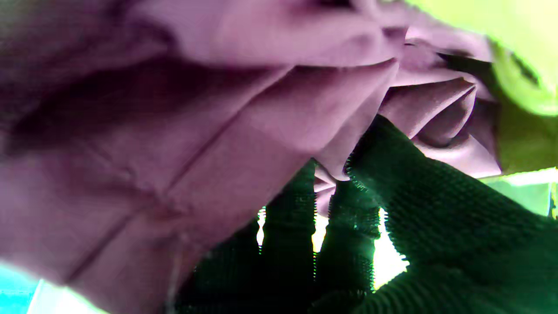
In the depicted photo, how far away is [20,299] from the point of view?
0.813ft

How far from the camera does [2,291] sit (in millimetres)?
240

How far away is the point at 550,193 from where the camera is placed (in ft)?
2.567

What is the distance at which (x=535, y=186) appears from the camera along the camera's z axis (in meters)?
0.781

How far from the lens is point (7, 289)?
0.243 meters
